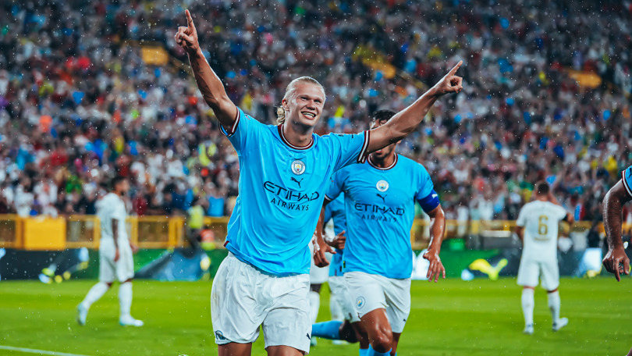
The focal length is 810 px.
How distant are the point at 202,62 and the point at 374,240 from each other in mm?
2862

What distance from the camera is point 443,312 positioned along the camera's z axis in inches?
540

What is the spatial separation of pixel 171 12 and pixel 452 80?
24.8 m

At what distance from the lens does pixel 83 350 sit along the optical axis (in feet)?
30.3

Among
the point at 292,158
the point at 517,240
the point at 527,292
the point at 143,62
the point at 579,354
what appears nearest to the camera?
the point at 292,158

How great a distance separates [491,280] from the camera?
19.9 meters

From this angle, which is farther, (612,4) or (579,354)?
(612,4)

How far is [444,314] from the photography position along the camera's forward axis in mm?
13508

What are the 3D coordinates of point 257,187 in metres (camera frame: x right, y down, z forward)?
(-0.34, 0.06, 4.62)

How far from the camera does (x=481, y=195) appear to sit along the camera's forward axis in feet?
74.6

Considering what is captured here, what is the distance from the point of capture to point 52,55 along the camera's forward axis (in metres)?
24.2

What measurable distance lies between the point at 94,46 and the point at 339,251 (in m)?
18.9

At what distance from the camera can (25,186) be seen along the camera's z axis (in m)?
18.9

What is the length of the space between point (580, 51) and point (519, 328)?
23.2 m

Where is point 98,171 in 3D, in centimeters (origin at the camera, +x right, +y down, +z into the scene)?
(-534, -16, 1991)

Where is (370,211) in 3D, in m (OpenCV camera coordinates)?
(0.45, 0.28, 6.74)

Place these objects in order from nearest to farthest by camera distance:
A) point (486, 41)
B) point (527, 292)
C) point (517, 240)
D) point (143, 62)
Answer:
point (527, 292)
point (517, 240)
point (143, 62)
point (486, 41)

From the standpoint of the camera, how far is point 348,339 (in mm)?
7992

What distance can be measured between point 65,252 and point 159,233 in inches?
91.8

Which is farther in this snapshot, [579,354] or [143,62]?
[143,62]

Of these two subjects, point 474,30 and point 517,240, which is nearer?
point 517,240

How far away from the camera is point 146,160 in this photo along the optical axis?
68.5ft

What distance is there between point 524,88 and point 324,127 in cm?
929
